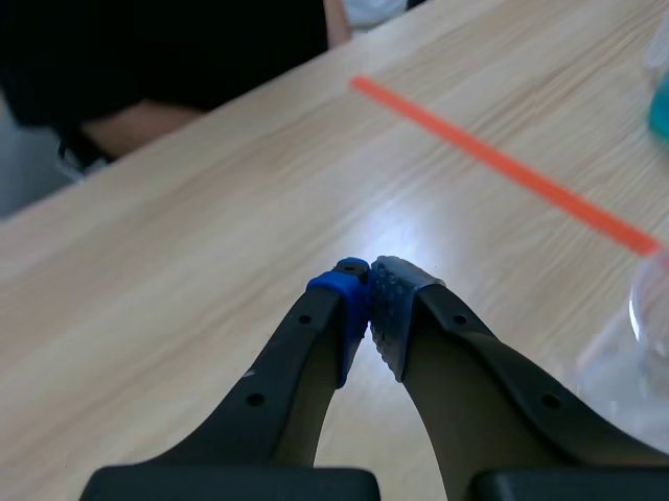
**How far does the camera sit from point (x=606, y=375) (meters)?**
0.238m

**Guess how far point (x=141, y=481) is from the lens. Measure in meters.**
0.041m

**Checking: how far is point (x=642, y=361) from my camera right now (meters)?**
0.241m

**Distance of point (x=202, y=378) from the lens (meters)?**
0.260m

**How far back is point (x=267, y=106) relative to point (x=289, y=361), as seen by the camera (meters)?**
0.350m

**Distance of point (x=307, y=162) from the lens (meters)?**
0.366m

